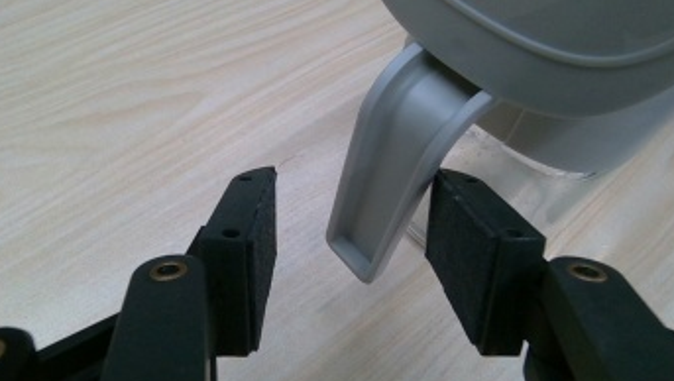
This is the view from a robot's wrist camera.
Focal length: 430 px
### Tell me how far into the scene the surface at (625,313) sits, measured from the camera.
2.5 in or so.

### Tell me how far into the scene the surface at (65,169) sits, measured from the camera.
6.9 in or so.

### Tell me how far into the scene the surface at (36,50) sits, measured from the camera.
8.5 in or so.

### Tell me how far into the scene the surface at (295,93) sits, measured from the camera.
8.5 in or so.

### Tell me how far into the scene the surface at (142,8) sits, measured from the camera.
9.6 in or so.

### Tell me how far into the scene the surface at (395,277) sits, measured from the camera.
6.4 in or so.

